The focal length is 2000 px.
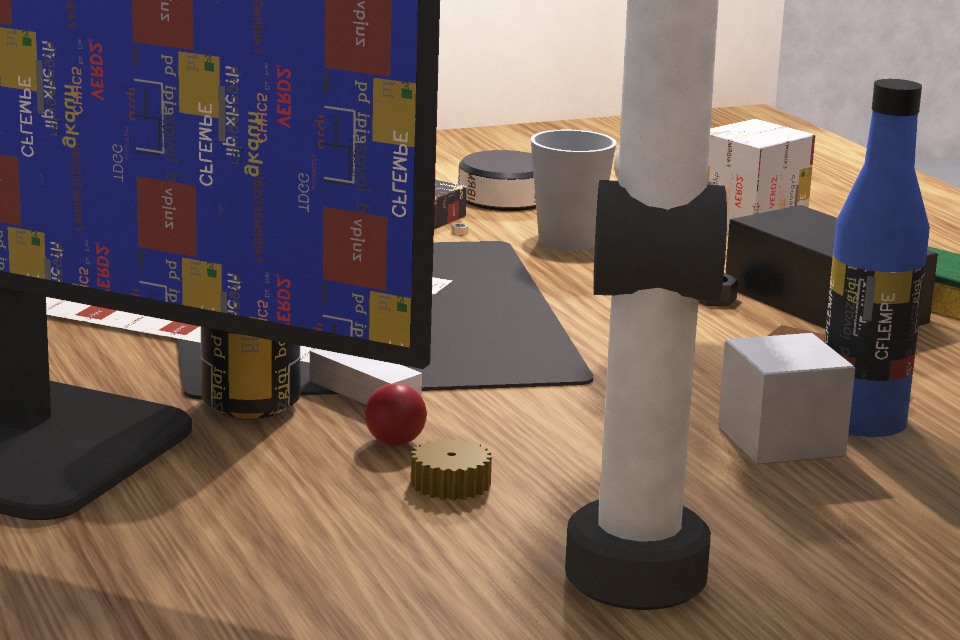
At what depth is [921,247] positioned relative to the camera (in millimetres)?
1288

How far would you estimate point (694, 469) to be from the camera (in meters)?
1.264

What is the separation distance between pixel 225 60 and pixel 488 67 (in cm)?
94.5

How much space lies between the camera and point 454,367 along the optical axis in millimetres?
1408

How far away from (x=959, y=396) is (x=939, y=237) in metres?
0.378

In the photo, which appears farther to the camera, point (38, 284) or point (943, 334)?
point (943, 334)

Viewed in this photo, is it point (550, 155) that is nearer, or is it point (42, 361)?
point (42, 361)

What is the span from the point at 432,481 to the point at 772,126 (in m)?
0.672

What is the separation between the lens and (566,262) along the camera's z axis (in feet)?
5.400

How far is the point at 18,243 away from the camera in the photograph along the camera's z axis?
1204mm

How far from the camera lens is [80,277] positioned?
46.99 inches

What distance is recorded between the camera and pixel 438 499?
1.209 metres

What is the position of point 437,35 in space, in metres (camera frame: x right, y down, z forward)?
(-0.022, -0.151, 1.059)

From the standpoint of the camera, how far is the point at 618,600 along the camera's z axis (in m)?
1.082

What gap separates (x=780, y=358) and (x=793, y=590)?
20.7cm

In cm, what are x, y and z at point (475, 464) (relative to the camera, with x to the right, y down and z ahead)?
(-0.3, 8.7, 121.1)

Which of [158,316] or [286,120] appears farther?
[158,316]
